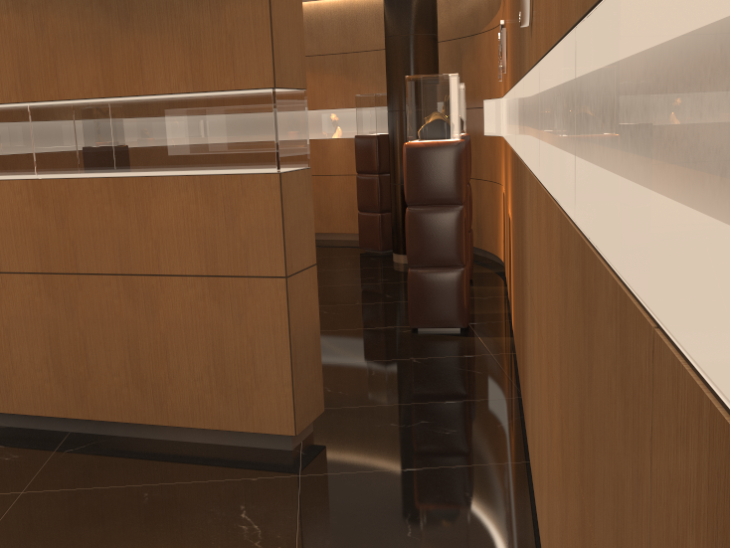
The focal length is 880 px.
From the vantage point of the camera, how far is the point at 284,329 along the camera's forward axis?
4.43 m

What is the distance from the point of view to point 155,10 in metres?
4.34

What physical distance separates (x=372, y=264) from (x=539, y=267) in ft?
24.4

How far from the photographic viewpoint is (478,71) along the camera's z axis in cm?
1023

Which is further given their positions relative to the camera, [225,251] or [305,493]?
[225,251]

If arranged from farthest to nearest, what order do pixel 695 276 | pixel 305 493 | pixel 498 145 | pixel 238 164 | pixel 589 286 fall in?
pixel 498 145 → pixel 238 164 → pixel 305 493 → pixel 589 286 → pixel 695 276

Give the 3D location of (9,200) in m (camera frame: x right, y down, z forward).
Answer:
(-1.94, -0.40, 4.82)

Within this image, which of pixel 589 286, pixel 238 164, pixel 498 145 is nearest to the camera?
pixel 589 286

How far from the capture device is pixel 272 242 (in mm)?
4371

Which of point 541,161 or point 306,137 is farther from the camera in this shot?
point 306,137

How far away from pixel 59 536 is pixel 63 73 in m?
2.33

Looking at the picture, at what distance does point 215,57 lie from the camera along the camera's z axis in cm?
429

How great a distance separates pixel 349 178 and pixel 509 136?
19.1 ft

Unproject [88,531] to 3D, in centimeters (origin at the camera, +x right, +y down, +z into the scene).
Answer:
(-119, 111, 377)

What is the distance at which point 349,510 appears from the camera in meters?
3.86

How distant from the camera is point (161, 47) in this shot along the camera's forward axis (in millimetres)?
4369

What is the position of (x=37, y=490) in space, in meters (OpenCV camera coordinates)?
(-1.58, 1.04, 4.22)

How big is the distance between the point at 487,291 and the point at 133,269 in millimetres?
4582

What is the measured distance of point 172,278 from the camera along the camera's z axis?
181 inches

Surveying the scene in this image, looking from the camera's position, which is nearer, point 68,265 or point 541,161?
point 541,161

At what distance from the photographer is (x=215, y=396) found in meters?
4.63

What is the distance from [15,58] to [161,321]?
1.58 meters

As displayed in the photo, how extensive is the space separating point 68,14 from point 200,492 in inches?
98.0
